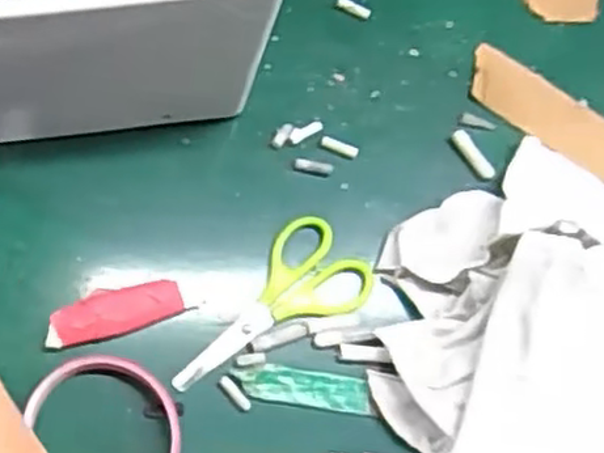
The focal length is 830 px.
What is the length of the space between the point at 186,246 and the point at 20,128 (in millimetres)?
124

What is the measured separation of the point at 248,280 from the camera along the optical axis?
19.70 inches

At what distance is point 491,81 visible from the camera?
58.0 centimetres

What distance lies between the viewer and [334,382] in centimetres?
49.7

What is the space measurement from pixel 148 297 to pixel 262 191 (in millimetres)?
100

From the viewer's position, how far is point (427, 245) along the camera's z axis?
1.706ft

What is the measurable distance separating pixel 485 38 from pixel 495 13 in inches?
0.87

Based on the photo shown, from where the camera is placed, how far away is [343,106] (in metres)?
0.556

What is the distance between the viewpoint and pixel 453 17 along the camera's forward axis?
0.593 meters

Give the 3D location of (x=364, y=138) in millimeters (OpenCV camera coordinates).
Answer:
(36, -57, 553)

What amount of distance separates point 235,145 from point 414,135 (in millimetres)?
113

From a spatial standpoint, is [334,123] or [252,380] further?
[334,123]

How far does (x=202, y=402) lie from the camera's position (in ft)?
1.563

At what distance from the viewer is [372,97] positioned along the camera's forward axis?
56.4 cm

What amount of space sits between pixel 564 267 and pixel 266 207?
158 millimetres

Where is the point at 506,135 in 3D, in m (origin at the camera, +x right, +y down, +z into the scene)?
(0.121, -0.059, 0.573)

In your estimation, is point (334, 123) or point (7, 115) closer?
point (7, 115)

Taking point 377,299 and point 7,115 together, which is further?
point 377,299

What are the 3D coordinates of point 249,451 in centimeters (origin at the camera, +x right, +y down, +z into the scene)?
(-3.2, 12.1, 47.4)

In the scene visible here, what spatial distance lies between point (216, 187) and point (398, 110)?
131 mm

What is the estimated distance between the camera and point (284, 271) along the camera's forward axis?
1.666 feet
